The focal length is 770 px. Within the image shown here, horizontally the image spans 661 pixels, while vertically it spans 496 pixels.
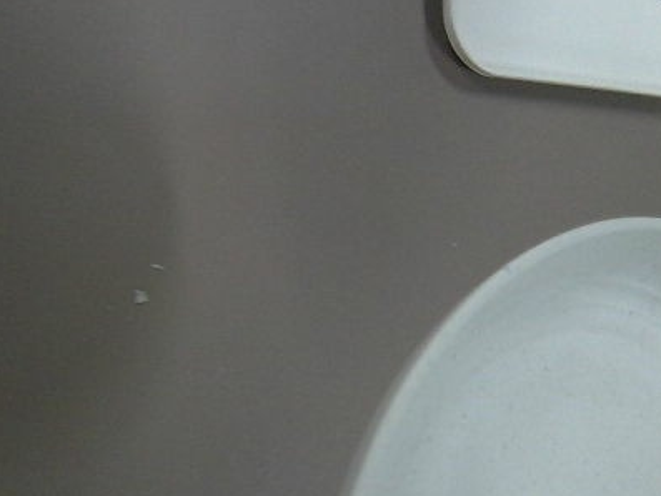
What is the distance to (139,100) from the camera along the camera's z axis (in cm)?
34.6

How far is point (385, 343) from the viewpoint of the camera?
1.358 feet

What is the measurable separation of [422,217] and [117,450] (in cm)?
20.4

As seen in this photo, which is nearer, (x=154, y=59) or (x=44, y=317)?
(x=44, y=317)

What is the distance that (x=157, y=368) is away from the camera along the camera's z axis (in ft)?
1.130

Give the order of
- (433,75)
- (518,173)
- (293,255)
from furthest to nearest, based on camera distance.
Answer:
(518,173), (433,75), (293,255)

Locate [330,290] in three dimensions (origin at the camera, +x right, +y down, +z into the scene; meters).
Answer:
(0.000, 0.022, 0.397)

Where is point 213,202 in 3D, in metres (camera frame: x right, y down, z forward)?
(-0.055, -0.022, 0.364)

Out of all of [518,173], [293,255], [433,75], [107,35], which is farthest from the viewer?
[518,173]

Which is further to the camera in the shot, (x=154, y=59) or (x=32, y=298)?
(x=154, y=59)

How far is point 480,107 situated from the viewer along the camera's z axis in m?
0.458

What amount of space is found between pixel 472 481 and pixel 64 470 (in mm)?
201

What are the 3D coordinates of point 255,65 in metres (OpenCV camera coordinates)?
(-0.037, -0.089, 0.380)

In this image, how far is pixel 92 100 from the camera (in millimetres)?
334

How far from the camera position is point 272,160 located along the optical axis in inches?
15.03

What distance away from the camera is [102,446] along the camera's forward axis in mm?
329

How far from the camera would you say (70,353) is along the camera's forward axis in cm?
32.3

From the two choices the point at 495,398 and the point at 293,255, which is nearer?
the point at 495,398

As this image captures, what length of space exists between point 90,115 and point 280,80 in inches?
3.92

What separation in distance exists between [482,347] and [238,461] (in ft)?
0.678

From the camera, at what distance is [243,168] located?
0.374 m

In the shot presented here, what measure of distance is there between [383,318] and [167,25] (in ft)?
0.603

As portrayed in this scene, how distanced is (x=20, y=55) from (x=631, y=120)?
1.274 ft
